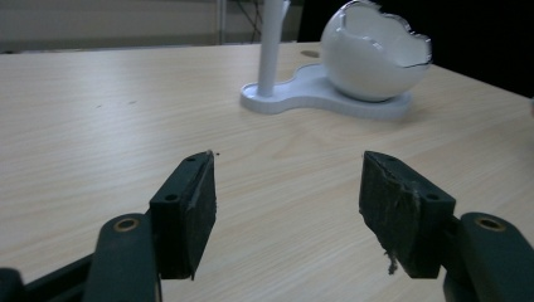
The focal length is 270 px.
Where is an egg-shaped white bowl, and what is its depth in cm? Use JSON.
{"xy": [375, 53], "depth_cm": 29.2}
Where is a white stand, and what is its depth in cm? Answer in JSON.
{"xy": [309, 91], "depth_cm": 35.4}
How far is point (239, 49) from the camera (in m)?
0.530
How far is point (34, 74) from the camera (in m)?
0.337
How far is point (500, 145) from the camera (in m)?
0.325
